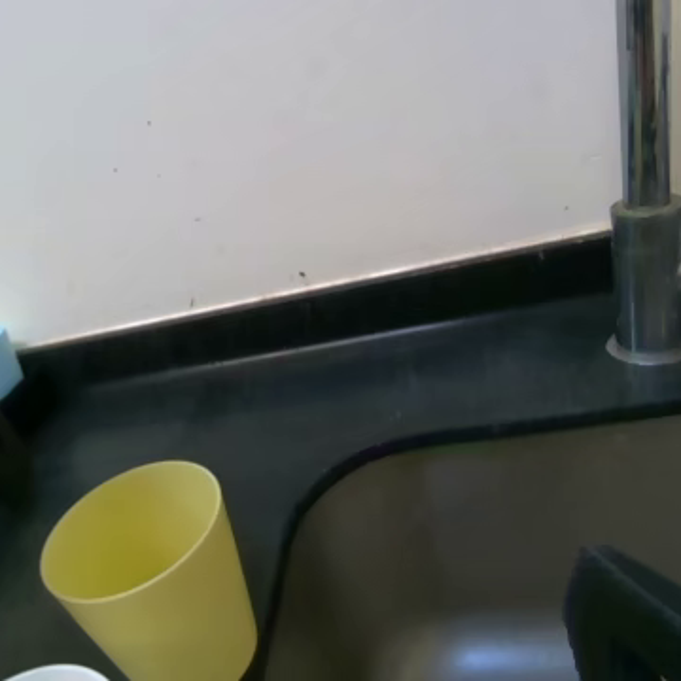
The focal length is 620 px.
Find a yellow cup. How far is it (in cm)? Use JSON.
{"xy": [146, 557], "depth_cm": 28.6}
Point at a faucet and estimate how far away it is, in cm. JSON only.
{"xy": [646, 190], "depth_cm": 34.6}
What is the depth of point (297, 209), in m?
0.483
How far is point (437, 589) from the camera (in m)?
0.365
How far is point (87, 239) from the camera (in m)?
0.524
